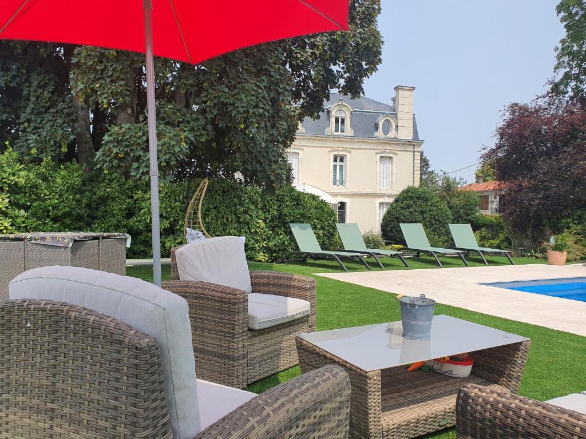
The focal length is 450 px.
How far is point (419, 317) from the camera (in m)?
2.32
